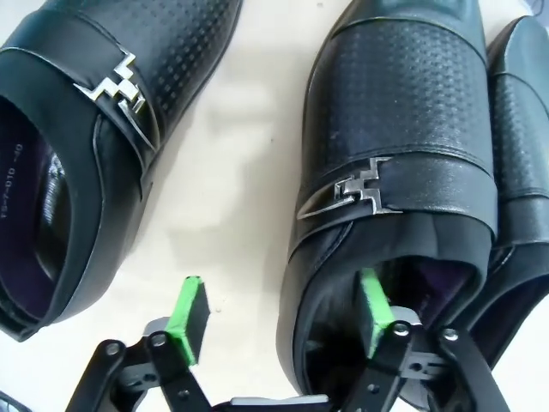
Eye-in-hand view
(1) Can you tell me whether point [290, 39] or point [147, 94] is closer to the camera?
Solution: Point [147, 94].
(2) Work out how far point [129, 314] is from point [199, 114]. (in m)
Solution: 0.16 m.
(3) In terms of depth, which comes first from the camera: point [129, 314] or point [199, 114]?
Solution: Point [199, 114].
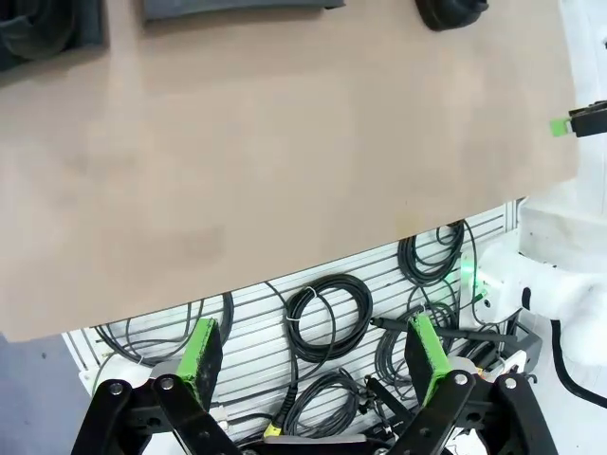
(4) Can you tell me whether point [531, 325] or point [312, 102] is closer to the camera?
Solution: Point [312, 102].
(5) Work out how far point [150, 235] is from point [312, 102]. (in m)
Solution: 0.25 m.
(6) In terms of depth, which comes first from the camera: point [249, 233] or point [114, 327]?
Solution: Point [249, 233].
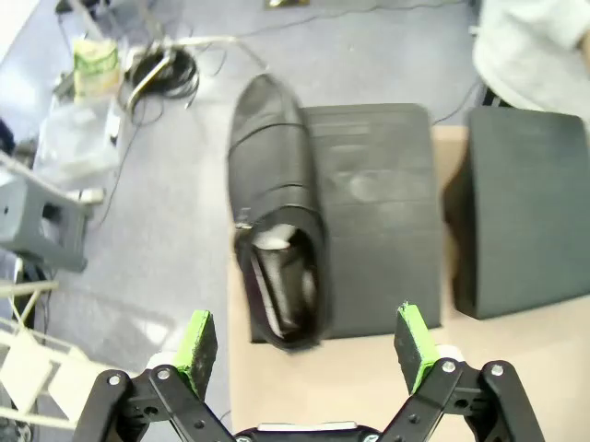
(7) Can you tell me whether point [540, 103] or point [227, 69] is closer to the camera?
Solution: Point [540, 103].
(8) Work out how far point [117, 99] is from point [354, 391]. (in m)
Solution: 1.69 m.
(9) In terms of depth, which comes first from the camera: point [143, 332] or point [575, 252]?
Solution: Point [575, 252].
